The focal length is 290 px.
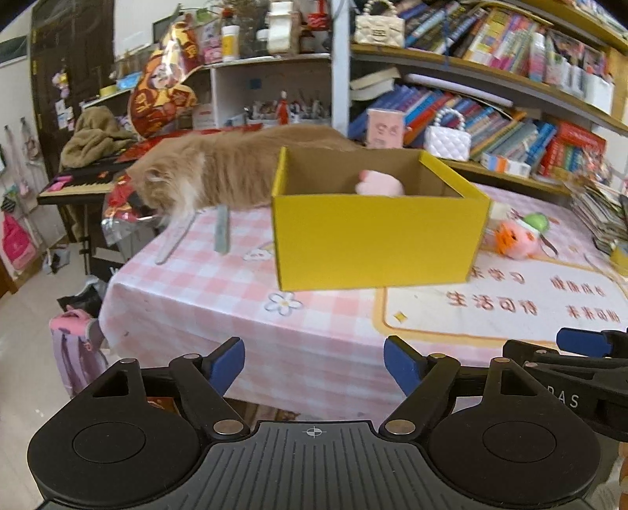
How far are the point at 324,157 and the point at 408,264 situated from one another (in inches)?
9.18

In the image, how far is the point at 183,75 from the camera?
0.692 m

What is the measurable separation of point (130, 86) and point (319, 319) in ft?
3.894

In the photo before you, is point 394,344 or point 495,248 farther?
point 495,248

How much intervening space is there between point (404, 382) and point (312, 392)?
253 millimetres

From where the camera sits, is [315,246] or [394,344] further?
[315,246]

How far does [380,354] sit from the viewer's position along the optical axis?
27.7 cm

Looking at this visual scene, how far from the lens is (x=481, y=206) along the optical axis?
0.280m

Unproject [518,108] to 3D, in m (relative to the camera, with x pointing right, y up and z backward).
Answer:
(0.615, 0.493, -0.629)

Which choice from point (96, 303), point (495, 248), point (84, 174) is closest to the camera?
point (495, 248)

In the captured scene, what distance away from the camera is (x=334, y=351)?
291mm

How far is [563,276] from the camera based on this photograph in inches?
14.07

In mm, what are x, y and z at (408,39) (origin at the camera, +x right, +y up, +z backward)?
(240, 603, -559)

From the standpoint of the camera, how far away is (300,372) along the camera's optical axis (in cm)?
32.4

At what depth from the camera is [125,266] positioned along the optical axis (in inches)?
14.78

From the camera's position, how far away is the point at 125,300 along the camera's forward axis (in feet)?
1.181

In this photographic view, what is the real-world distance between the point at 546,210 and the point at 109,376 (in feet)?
2.845

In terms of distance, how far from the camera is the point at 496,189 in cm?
66.1

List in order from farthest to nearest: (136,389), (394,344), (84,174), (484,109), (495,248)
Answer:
(84,174), (484,109), (495,248), (394,344), (136,389)

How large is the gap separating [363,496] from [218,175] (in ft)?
1.795

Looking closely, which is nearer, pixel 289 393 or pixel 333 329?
pixel 333 329

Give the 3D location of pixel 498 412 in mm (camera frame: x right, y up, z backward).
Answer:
(47, -36, -58)

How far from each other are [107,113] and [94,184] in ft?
1.474
